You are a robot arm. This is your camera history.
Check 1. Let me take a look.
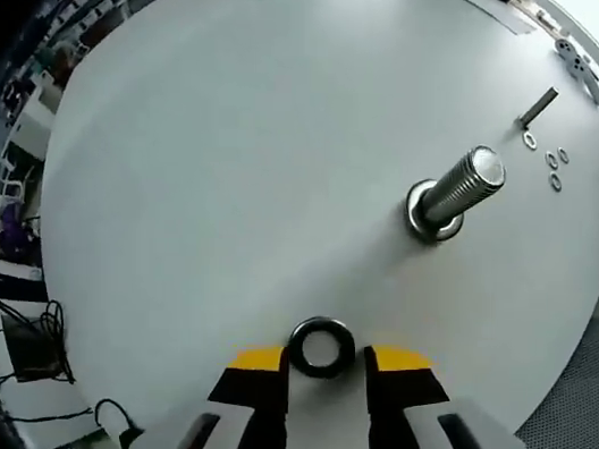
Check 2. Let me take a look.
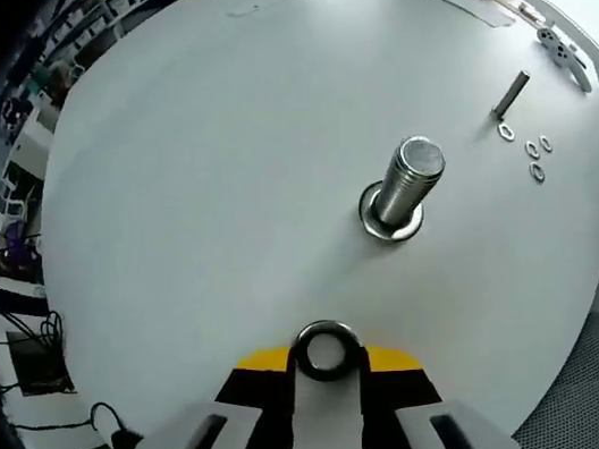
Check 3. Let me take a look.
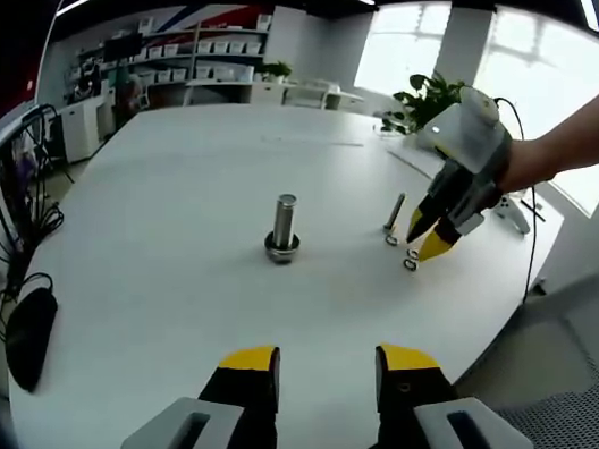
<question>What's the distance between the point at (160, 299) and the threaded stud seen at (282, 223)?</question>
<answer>13.7 centimeters</answer>
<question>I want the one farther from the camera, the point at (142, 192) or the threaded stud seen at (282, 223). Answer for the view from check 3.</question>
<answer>the point at (142, 192)</answer>
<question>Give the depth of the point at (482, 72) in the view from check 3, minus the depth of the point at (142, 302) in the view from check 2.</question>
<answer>204.9 centimeters</answer>
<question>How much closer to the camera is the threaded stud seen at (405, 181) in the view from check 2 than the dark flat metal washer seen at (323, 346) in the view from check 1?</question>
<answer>3.9 centimeters</answer>
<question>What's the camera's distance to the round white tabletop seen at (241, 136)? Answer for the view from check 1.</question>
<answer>16.2 centimeters</answer>
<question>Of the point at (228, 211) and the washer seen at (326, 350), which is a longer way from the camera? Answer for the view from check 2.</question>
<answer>the point at (228, 211)</answer>
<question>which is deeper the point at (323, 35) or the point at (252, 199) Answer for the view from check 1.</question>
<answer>the point at (323, 35)</answer>
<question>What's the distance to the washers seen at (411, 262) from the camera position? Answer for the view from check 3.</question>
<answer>27.5 centimeters</answer>
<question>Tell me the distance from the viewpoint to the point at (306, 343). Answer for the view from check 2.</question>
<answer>11.9 centimeters</answer>
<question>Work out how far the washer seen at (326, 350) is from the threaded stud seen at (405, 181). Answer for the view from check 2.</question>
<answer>9.7 centimeters</answer>
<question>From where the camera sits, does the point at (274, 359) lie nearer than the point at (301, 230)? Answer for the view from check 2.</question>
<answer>yes</answer>
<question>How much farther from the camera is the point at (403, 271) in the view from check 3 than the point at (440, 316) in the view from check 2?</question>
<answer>14.5 centimeters</answer>
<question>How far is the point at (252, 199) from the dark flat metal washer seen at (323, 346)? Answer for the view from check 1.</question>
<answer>9.7 centimeters</answer>
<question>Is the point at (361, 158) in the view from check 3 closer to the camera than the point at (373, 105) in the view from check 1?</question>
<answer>no</answer>
